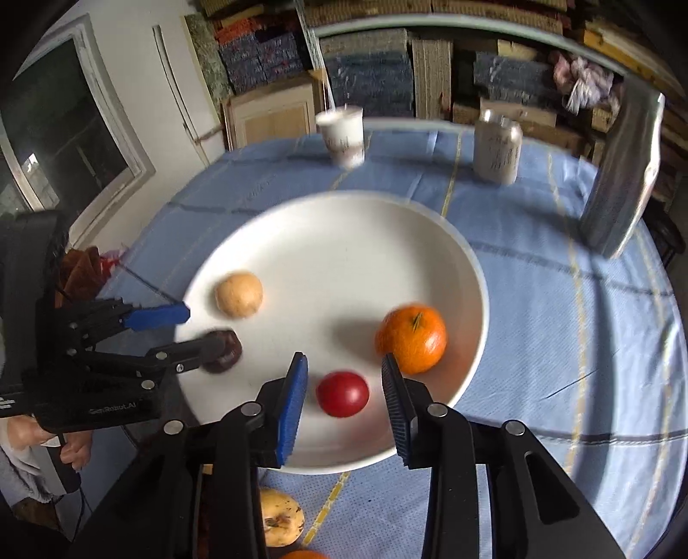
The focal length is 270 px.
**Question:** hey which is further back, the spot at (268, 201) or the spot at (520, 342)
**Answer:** spot at (268, 201)

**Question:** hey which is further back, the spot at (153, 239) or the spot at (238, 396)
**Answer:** spot at (153, 239)

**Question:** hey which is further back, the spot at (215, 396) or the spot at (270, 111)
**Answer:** spot at (270, 111)

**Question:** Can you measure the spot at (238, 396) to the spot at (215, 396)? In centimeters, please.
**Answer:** 1.9

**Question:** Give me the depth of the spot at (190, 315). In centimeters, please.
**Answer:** 20.0

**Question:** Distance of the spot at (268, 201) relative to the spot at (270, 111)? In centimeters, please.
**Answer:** 107.3

